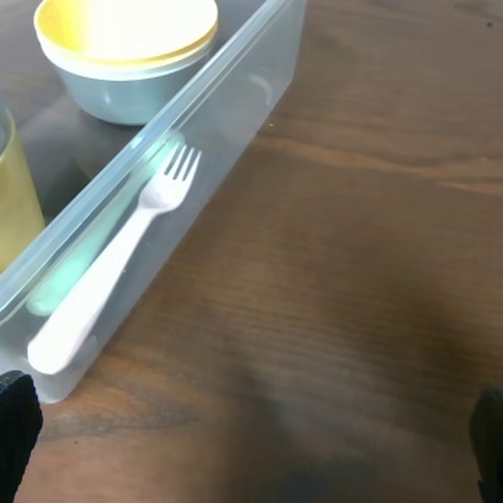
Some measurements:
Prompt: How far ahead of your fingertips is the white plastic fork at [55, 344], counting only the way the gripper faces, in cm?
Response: 5.6

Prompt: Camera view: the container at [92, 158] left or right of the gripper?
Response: left

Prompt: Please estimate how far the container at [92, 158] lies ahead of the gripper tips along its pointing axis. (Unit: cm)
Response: 23.4

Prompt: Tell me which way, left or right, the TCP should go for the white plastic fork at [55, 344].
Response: left

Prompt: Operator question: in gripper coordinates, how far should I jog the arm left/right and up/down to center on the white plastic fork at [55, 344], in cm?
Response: 6.7 to the left, 2.3 down

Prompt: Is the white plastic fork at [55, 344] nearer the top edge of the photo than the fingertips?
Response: yes

